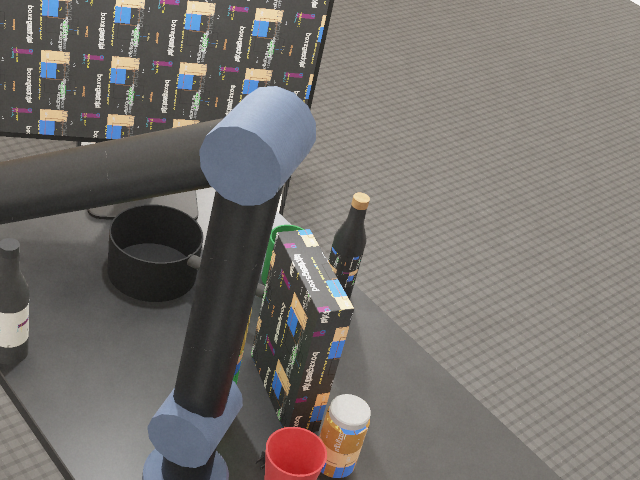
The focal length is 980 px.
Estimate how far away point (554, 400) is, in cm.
309.7
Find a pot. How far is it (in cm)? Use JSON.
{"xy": [155, 244], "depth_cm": 190.4}
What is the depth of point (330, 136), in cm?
406.0
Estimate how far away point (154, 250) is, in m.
1.890
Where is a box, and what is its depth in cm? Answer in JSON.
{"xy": [300, 330], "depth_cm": 150.1}
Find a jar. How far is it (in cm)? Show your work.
Pixel: (344, 434)
Opposite edges: (321, 429), (362, 442)
Size in the image = √((362 − 321)² + (442 − 429)²) = 43 px
Real size ≈ 6.7 cm
Depth = focal length × real size ÷ size in the image = 980 × 6.7 ÷ 43 = 152.7 cm
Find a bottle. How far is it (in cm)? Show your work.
Pixel: (350, 244)
Opposite edges: (334, 239), (364, 248)
Size in the image = √((364 − 334)² + (248 − 239)²) = 31 px
Real size ≈ 5.7 cm
Depth = focal length × real size ÷ size in the image = 980 × 5.7 ÷ 31 = 180.2 cm
